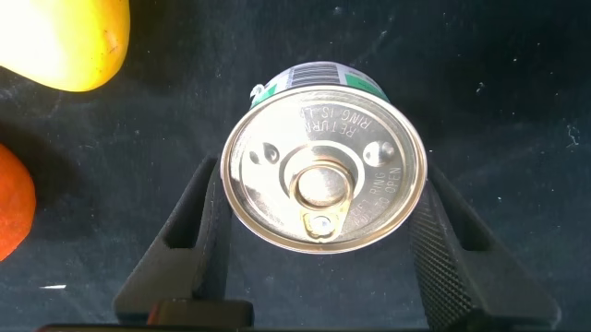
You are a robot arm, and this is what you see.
How far is the small pull-tab tin seen at x=325, y=171 from me, looking through this camera?
Options: 0.207m | 0.045m | 0.097m
Answer: 0.097m
What's the camera's distance to the spot at x=341, y=103?
Options: 0.407m | 0.191m | 0.090m
Answer: 0.090m
Work out how far the spot at x=128, y=140 is from the camera's viewpoint.
Options: 0.014m | 0.060m | 0.126m | 0.029m
Answer: 0.126m
The spot at x=161, y=283 or the spot at x=222, y=85, farther from camera?
Options: the spot at x=222, y=85 | the spot at x=161, y=283
Answer: the spot at x=222, y=85
Estimate the camera's range to the spot at x=266, y=266.
Options: 0.170m | 0.809m | 0.078m | 0.371m
Answer: 0.170m
Let me check the distance from the small pull-tab tin seen at x=325, y=171 to the spot at x=222, y=85.
Options: 0.033m | 0.050m | 0.022m | 0.015m
Answer: 0.050m
What distance separates the spot at x=254, y=81 from the camera?
Options: 0.221m | 0.109m | 0.053m
Answer: 0.109m
Does the spot at x=48, y=175 fall at a range of less than 0.097m from the camera?
Options: No | Yes
Answer: No
